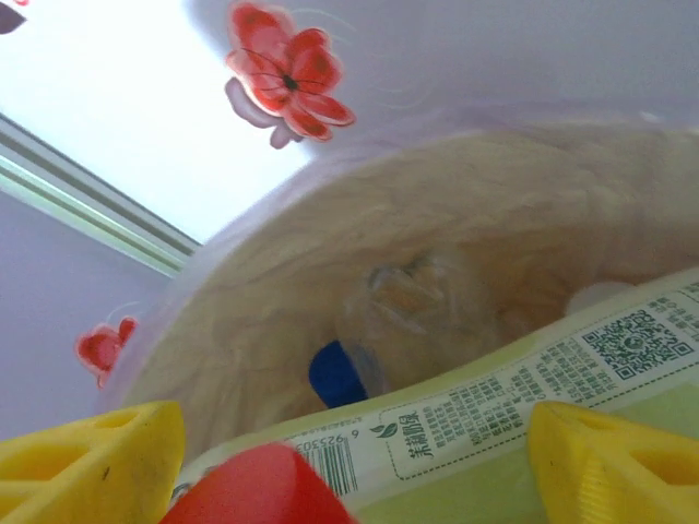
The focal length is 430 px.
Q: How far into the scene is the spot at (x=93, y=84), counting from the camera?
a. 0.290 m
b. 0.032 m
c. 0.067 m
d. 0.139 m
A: a
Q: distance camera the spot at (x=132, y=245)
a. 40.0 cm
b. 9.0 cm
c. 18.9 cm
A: a
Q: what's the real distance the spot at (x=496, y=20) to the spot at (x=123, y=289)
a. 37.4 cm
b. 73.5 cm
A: a
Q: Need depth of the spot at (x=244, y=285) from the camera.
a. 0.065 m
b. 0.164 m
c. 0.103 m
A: b
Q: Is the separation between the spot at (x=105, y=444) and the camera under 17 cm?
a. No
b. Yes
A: b
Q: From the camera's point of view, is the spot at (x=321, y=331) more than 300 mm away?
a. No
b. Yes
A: a
